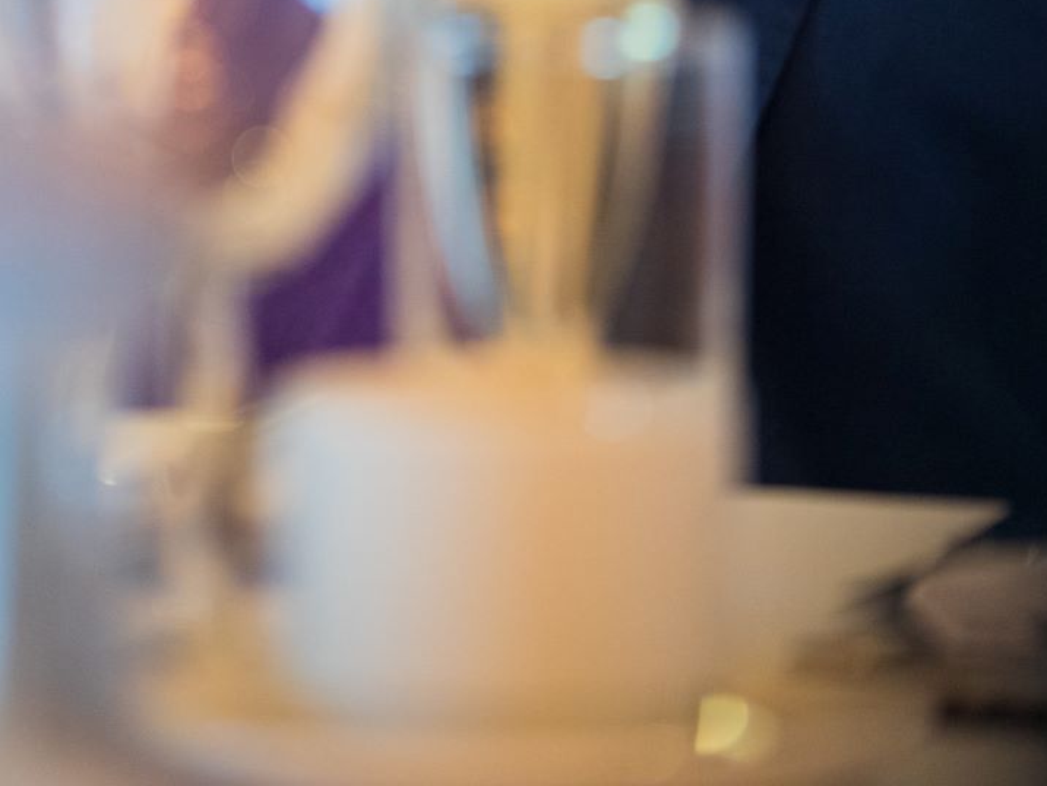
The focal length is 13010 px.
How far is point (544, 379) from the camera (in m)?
2.17
